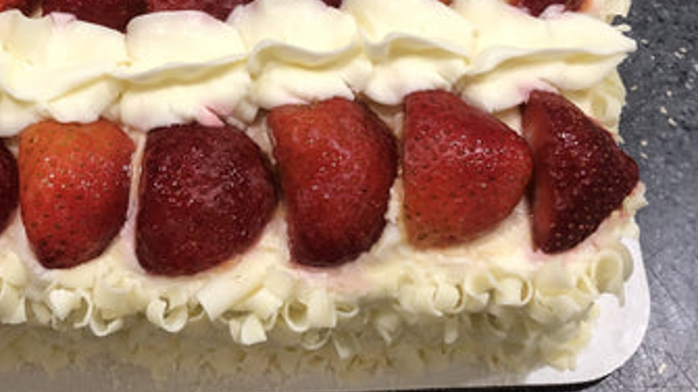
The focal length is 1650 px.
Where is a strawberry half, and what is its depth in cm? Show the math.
Position in the image: (332, 178)
Edge pixels: (328, 101), (338, 263)
Apparent span = sqrt((338 - 328)**2 + (263 - 101)**2) = 162 px
Actual span ~ 5.2 cm
Distance from the camera = focal length * actual span / apparent span = 1650 * 5.2 / 162 = 53.0 cm
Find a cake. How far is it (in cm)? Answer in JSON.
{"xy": [194, 57], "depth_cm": 53.7}
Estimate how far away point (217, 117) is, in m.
0.54
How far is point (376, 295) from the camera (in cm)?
52.8
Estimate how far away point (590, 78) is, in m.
0.55
